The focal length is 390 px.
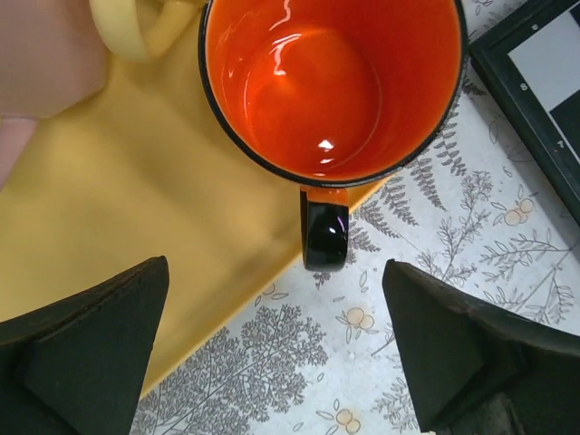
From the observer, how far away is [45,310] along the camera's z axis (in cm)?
9.1

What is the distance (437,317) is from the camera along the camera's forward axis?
10.2cm

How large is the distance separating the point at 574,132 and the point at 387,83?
3.91 inches

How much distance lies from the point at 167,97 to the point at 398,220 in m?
0.14

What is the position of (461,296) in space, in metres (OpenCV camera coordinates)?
(0.046, 0.021, 0.104)

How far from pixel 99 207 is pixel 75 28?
0.307 ft

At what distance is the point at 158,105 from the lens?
206 millimetres

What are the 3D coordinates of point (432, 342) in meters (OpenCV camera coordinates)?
(0.038, 0.033, 0.104)

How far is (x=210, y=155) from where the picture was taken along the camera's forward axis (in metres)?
0.21

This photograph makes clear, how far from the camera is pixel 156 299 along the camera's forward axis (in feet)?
0.45

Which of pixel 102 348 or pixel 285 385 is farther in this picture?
pixel 285 385

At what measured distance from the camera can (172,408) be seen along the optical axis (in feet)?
0.73

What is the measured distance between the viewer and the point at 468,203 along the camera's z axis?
0.22 metres

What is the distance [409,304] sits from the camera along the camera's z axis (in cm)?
12.2

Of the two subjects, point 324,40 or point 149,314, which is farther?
point 324,40

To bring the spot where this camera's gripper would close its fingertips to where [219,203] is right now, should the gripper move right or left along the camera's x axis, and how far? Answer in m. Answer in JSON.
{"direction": "left", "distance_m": 0.033}

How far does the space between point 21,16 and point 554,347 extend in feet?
0.54

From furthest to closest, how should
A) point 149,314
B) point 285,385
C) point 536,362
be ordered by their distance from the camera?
point 285,385 → point 149,314 → point 536,362

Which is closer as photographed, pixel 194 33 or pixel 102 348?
pixel 102 348

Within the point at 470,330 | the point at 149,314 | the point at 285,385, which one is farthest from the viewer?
the point at 285,385

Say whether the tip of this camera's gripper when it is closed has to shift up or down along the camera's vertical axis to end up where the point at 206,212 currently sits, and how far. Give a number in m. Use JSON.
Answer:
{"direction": "up", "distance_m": 0.023}

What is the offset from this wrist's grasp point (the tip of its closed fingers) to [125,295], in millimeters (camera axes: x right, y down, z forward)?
(-41, 2, -40)

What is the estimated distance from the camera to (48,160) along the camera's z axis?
0.674 feet

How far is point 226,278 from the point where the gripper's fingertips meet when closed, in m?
0.07

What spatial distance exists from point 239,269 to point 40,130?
131mm

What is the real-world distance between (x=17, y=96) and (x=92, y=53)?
0.129 feet

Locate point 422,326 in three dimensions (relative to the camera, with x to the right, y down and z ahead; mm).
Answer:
(38, 31, 111)
